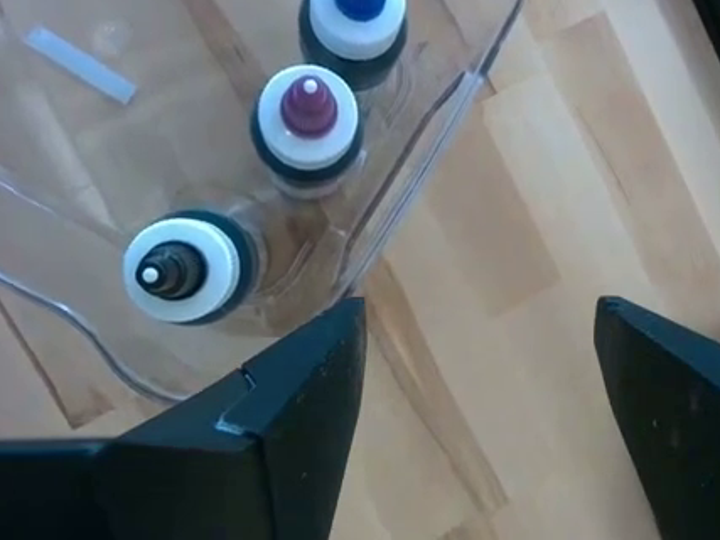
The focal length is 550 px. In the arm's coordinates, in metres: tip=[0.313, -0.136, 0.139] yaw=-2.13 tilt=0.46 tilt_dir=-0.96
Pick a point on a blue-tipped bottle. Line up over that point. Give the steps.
Blue-tipped bottle: at (353, 10)
Where the gripper would land: (402, 294)
Error right in the image: about -0.028 m
Error up in the image: about 0.083 m
Image right, in the arm's axes = (cos(yaw), sin(yaw)) = (cos(-2.13), sin(-2.13)) = (-0.531, -0.848)
Image up, in the arm's axes = (-sin(yaw), cos(yaw)) = (0.848, -0.531)
Move = error right * image right + error up * image up = -0.028 * (-0.531, -0.848) + 0.083 * (0.848, -0.531) = (0.085, -0.020) m
Goal = tip + move = (0.313, -0.136) + (0.085, -0.020) = (0.398, -0.156) m
Distance to move = sqrt(0.085^2 + (-0.020)^2) = 0.087 m
Already lined up (within 0.02 m)? 0.087 >= 0.02, so no
